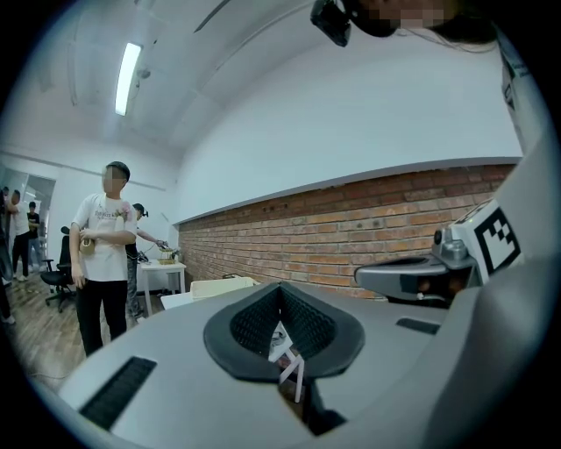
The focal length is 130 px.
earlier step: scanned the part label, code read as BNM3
### Of the two, the spot located at [219, 287] and the spot at [388, 215], which one is farther back? Use a full sentence.
Between the spot at [388, 215] and the spot located at [219, 287], the one that lies farther from the camera is the spot located at [219, 287].

### the depth at the spot at [328, 196]? Use a full sentence.
The depth of the spot at [328, 196] is 741 mm.

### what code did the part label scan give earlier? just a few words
it read BNM3

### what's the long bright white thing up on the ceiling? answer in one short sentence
it's a tube-style ceiling light that's switched on.

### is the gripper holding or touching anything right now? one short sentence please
there's a small white and dark piece showing between the black jaws, but it's not clear if they're actually gripping it.

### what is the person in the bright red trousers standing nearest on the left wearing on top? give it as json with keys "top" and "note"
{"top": "white t-shirt", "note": "the trousers are black, not bright red"}

